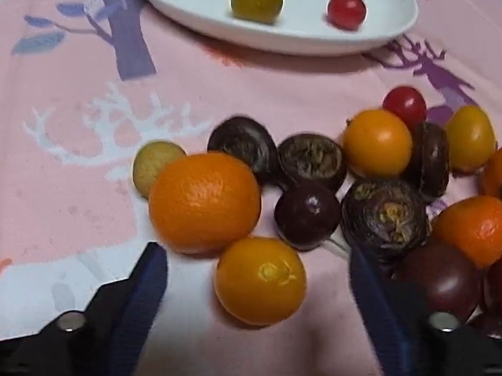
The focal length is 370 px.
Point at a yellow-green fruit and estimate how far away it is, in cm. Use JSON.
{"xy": [154, 155], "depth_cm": 15.9}
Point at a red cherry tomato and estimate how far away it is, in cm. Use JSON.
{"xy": [347, 10], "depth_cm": 26.5}
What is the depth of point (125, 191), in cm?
16.7
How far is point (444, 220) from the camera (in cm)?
15.9
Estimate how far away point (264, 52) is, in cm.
24.8
